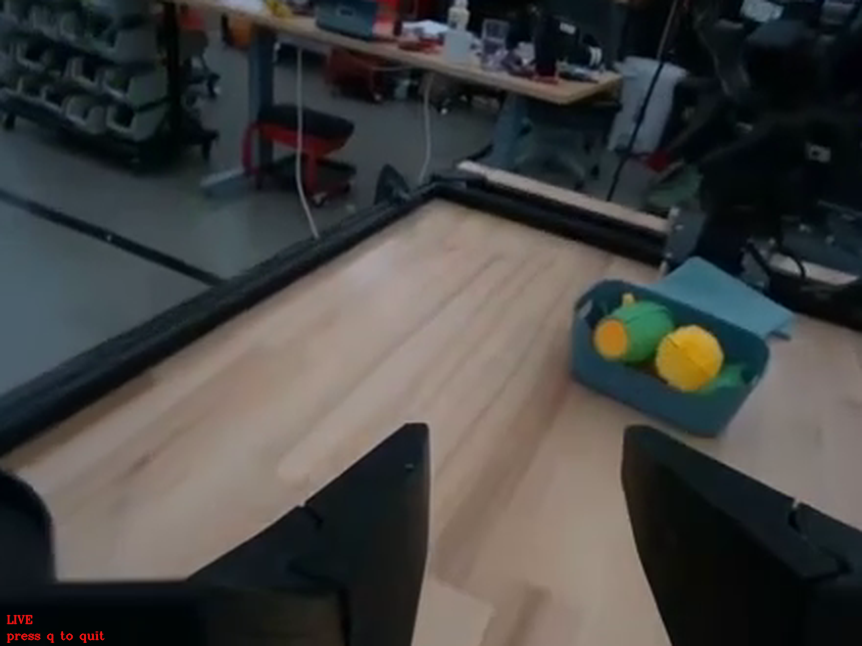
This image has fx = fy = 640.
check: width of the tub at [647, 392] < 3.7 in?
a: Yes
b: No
b
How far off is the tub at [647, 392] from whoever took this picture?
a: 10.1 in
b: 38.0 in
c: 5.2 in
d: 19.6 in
d
